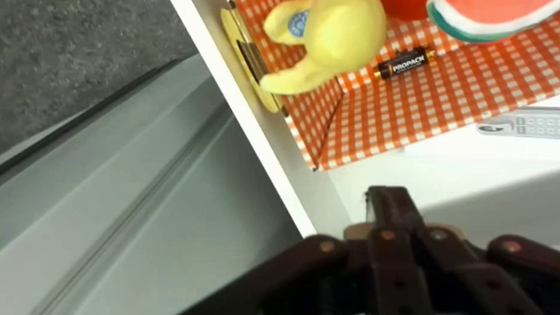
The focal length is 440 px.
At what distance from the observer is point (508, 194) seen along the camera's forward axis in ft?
1.421

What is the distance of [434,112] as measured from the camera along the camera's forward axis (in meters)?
0.319

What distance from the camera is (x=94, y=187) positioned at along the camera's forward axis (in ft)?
1.113

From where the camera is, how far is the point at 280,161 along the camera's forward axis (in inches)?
14.46

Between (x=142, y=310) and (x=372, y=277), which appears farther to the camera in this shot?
(x=142, y=310)

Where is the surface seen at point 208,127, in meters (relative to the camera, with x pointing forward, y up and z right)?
(0.485, 0.032, -0.077)

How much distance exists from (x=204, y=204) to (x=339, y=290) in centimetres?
32.6

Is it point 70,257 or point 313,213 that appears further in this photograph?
point 313,213

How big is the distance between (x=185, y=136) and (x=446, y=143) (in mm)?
257

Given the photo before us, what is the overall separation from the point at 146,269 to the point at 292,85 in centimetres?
18.5

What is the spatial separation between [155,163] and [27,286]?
0.146m

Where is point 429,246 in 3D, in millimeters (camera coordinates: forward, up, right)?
(120, -25, 41)

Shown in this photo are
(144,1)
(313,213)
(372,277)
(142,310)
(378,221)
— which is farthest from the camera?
(144,1)

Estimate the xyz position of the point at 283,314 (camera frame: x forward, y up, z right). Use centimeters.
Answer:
(10.3, -3.7, 0.1)

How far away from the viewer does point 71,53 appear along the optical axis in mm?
1302

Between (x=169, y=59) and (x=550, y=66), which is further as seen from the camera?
(x=169, y=59)

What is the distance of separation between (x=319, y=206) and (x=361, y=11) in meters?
0.211

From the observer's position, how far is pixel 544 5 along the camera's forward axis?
247 mm

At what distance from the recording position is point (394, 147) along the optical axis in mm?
320

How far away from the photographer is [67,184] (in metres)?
0.356

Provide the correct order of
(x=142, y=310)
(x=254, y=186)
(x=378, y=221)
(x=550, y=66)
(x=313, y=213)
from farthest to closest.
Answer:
1. (x=254, y=186)
2. (x=313, y=213)
3. (x=142, y=310)
4. (x=550, y=66)
5. (x=378, y=221)

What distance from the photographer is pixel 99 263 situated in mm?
321

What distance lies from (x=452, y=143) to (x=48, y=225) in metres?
0.349
